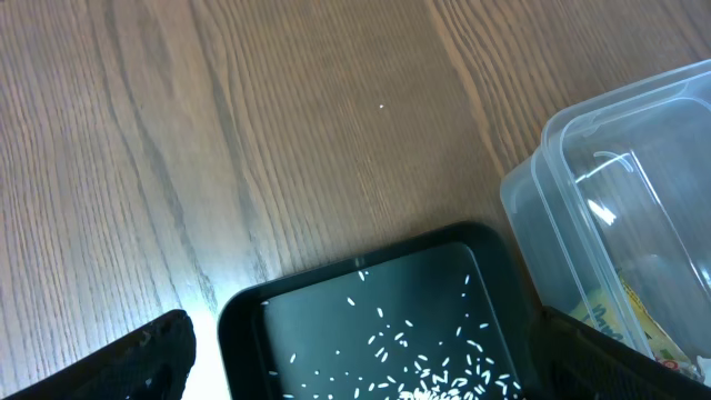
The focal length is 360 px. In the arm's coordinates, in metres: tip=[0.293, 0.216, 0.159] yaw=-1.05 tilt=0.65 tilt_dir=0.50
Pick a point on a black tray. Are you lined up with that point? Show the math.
Black tray: pixel (332, 295)
Spot straight below the gripper: (350, 294)
Gap right in the picture ≈ -0.013 m
Gap up in the picture ≈ -0.001 m
Picture right, in the arm's axes = (cos(yaw), sin(yaw)) = (cos(-1.05), sin(-1.05)) = (0.498, -0.867)
Picture up, in the arm's axes = (-sin(yaw), cos(yaw)) = (0.867, 0.498)
Move = gap right × picture right + gap up × picture up = -0.013 × (0.498, -0.867) + (-0.001) × (0.867, 0.498) = (-0.007, 0.011) m
New position = tip + move = (0.293, 0.216) + (-0.007, 0.011) = (0.286, 0.227) m
Distance to move = √((-0.007)² + 0.011²) = 0.013 m
Lined up (within 0.02 m)? 0.013 < 0.02, so yes
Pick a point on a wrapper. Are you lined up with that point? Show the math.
Wrapper: pixel (622, 317)
Spot straight below the gripper: (350, 294)
Gap right in the picture ≈ 0.125 m
Gap up in the picture ≈ -0.004 m
Picture right, in the arm's axes = (cos(yaw), sin(yaw)) = (cos(-1.05), sin(-1.05)) = (0.498, -0.867)
Picture up, in the arm's axes = (-sin(yaw), cos(yaw)) = (0.867, 0.498)
Move = gap right × picture right + gap up × picture up = 0.125 × (0.498, -0.867) + (-0.004) × (0.867, 0.498) = (0.059, -0.110) m
New position = tip + move = (0.293, 0.216) + (0.059, -0.110) = (0.352, 0.106) m
Distance to move = √(0.059² + (-0.110)²) = 0.125 m
Lined up (within 0.02 m)? 0.125 ≥ 0.02, so no
